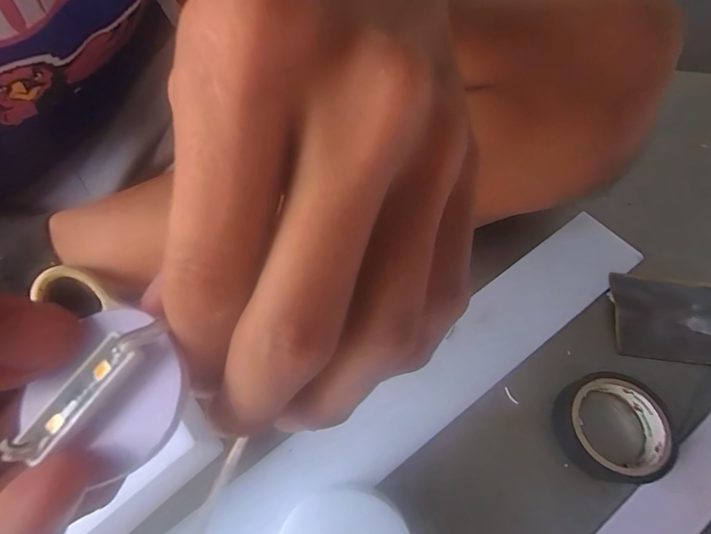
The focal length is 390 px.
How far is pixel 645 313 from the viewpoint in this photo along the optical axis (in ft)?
0.778

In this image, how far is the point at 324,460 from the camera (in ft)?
0.723

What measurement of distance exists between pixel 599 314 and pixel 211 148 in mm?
266

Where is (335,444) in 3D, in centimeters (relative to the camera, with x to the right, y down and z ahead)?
(-1.2, 10.3, 22.5)

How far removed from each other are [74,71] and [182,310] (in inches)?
9.96

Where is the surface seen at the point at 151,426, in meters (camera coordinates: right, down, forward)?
(-0.038, 0.029, 0.071)

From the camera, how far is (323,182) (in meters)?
0.065

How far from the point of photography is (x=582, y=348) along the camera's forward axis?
0.790ft

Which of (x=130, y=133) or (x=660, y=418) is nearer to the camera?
(x=660, y=418)

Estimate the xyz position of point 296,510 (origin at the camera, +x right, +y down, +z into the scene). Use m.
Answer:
(-0.027, 0.111, 0.177)

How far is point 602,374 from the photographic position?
8.58 inches

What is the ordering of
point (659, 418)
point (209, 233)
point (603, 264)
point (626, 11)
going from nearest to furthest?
point (209, 233) → point (626, 11) → point (659, 418) → point (603, 264)

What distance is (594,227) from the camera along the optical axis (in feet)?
0.909

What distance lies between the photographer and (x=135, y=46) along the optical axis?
29.3 centimetres

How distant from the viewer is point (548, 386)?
230mm

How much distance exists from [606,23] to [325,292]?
21.5cm

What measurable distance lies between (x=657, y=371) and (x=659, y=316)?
33mm

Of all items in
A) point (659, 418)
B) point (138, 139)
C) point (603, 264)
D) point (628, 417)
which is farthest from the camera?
point (138, 139)

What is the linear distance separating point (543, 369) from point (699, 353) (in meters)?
0.089

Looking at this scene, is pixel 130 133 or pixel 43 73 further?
pixel 130 133

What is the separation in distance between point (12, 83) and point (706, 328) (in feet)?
1.377

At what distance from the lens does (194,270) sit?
68 millimetres

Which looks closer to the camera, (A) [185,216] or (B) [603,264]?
(A) [185,216]
